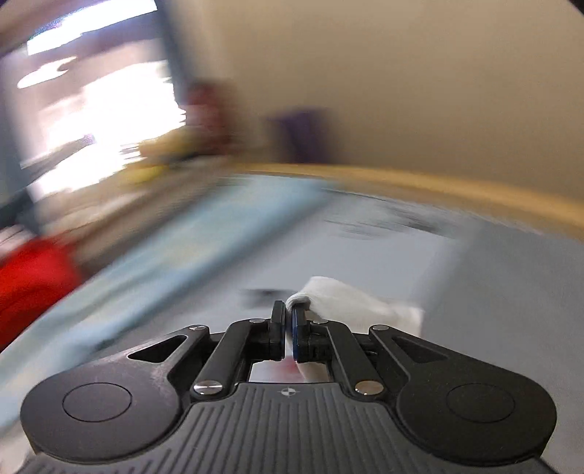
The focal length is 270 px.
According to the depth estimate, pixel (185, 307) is 0.500 metres from the camera.
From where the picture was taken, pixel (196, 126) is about 1.245 metres away.
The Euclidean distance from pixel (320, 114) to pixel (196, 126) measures 0.627 metres.
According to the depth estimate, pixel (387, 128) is 0.916 metres from the camera.
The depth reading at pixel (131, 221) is 1.048 metres.
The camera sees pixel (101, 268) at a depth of 0.838 metres.
